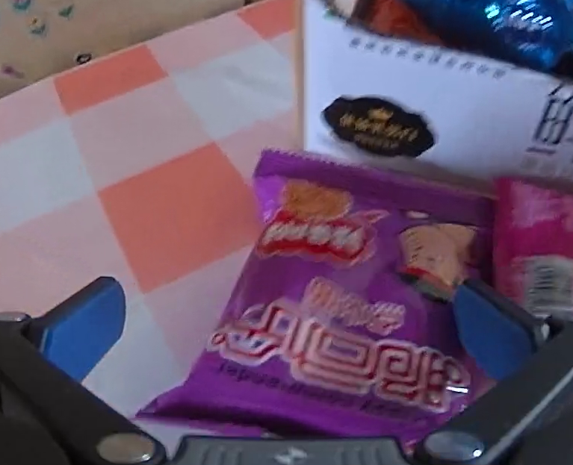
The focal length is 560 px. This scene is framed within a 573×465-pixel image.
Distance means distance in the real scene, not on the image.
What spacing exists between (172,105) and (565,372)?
0.705ft

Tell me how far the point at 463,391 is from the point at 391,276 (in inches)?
1.58

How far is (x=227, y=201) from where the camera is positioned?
214 mm

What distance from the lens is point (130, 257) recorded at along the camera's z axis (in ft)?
0.654

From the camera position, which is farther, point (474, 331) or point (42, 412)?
point (474, 331)

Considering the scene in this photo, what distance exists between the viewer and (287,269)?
0.159 meters

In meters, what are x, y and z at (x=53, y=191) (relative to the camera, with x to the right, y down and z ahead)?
(-0.098, -0.015, 0.220)

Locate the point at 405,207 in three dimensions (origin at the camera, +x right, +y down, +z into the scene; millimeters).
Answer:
(38, -8, 177)

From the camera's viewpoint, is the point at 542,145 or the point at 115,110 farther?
the point at 115,110

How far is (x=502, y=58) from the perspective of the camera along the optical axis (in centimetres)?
16.2

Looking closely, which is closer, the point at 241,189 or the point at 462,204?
the point at 462,204

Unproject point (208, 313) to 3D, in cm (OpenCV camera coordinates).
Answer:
(-2.6, 2.7, 18.5)

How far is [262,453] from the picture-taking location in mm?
61

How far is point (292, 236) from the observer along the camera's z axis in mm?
167

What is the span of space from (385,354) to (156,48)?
8.38 inches

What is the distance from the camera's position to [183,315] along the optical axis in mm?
185

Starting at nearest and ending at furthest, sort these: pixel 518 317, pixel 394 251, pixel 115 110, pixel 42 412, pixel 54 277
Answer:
pixel 42 412, pixel 518 317, pixel 394 251, pixel 54 277, pixel 115 110

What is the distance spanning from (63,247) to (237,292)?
0.083 meters

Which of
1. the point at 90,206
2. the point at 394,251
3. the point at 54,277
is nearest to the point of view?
the point at 394,251

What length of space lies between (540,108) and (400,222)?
0.060 m

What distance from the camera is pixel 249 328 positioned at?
14.8 cm

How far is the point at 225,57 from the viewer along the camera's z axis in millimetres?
272

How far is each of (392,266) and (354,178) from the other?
0.040 metres
